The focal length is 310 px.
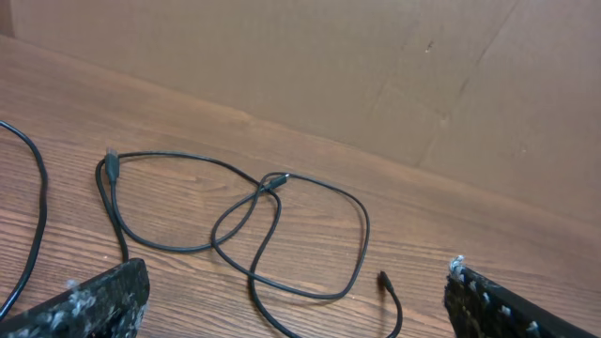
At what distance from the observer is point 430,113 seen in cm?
60.7

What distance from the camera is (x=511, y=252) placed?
485 mm

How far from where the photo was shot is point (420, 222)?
46.9 cm

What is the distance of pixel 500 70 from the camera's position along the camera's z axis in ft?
1.851

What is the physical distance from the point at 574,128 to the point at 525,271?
14.46 inches

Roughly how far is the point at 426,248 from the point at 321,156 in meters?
0.234

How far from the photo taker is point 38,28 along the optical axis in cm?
53.9

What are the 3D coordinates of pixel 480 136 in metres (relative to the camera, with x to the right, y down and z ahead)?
(0.373, -0.069, 0.631)

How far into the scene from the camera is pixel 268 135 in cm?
55.5

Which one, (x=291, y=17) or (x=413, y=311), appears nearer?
(x=413, y=311)

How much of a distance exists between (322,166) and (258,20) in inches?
10.90

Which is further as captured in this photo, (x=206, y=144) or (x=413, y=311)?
(x=206, y=144)

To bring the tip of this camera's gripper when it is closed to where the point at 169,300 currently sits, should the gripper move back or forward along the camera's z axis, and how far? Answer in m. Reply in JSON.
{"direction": "forward", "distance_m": 0.150}

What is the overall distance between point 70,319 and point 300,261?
0.276 m

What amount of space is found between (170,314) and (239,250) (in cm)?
9.1

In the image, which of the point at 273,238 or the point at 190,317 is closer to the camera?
the point at 190,317

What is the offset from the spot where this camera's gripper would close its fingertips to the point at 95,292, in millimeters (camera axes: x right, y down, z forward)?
(-48, -5, -24)

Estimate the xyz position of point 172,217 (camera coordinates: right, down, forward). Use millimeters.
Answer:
(-136, 50, 320)

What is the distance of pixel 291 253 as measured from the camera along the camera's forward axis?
0.332m

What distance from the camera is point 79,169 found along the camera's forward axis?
333 millimetres

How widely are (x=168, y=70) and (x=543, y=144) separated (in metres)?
0.775

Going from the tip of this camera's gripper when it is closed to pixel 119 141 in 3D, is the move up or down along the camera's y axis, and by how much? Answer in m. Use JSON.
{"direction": "up", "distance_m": 0.071}

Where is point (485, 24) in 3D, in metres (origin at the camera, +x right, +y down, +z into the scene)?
(0.319, -0.252, 0.525)

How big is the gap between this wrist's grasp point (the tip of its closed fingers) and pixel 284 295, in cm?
20.8

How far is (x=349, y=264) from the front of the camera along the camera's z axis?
34.7cm

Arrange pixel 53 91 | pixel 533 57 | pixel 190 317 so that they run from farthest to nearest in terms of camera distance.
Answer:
pixel 533 57, pixel 53 91, pixel 190 317

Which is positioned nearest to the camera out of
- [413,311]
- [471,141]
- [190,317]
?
[190,317]
